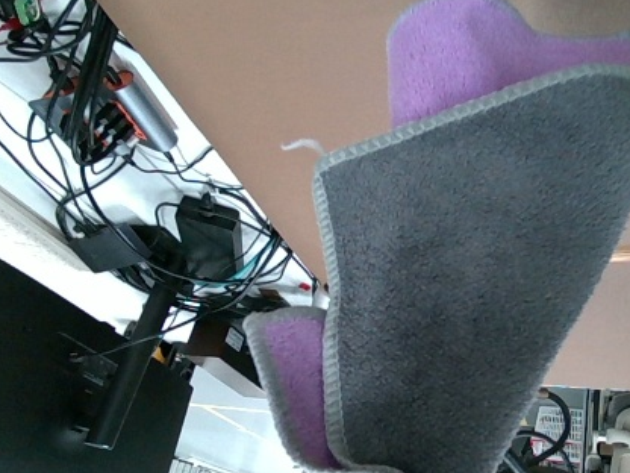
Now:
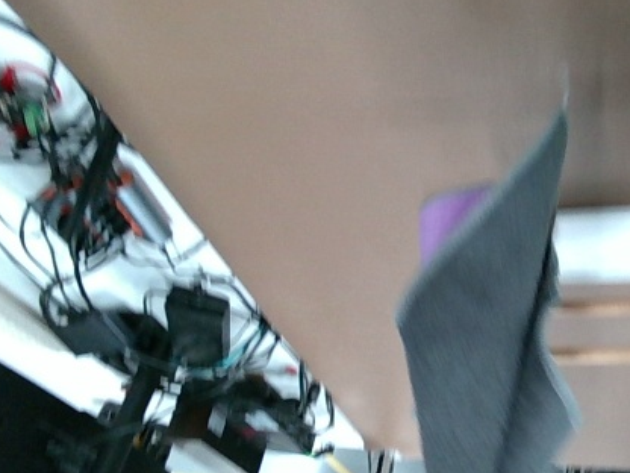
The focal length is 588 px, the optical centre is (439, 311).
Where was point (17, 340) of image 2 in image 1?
[38, 255]
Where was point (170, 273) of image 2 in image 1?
[179, 183]
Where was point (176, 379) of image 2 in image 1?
[193, 295]
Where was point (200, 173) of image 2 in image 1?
[198, 68]
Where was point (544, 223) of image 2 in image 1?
moved
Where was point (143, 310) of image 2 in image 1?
[155, 222]
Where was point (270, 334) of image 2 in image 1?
[282, 247]
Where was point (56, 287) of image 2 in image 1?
[70, 200]
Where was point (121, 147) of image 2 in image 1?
[119, 44]
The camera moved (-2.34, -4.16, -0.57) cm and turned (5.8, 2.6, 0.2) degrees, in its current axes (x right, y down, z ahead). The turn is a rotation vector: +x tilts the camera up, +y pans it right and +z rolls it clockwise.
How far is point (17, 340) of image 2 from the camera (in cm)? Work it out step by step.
In image 1: (38, 255)
Lens distortion: too large to triangulate
Depth by eye ~ 95.1 cm
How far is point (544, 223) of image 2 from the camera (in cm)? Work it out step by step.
In image 1: it moved, so can't triangulate
Depth by eye ~ 28.0 cm
